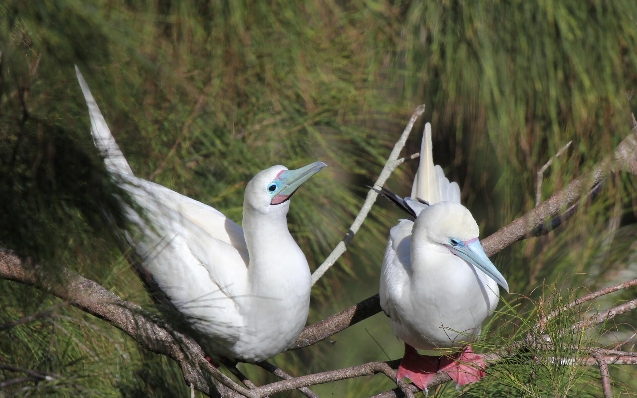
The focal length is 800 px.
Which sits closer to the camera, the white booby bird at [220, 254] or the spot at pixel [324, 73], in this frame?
white booby bird at [220, 254]
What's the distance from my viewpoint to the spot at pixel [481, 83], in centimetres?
130.5
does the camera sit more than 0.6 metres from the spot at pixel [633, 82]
Yes.
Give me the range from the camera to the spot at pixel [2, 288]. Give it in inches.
32.3
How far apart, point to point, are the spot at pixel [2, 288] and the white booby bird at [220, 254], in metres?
0.321
